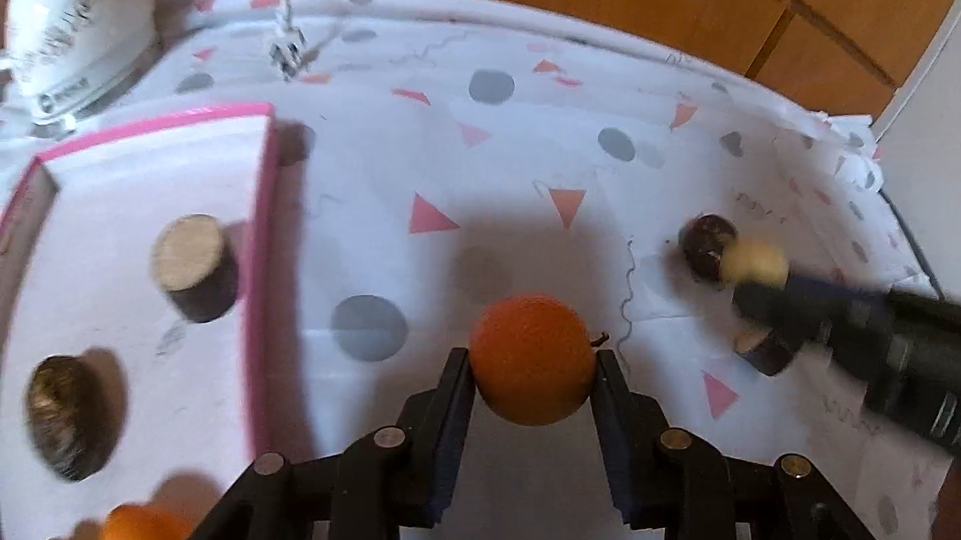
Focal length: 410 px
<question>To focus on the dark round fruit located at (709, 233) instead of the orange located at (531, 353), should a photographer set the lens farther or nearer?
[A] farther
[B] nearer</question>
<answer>A</answer>
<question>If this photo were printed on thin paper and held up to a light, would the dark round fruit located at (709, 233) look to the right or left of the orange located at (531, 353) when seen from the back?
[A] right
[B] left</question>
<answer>B</answer>
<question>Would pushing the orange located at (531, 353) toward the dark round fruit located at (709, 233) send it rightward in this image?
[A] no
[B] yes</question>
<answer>B</answer>
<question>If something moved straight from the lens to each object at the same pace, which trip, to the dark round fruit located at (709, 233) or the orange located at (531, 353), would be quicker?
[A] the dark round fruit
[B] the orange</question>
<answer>B</answer>
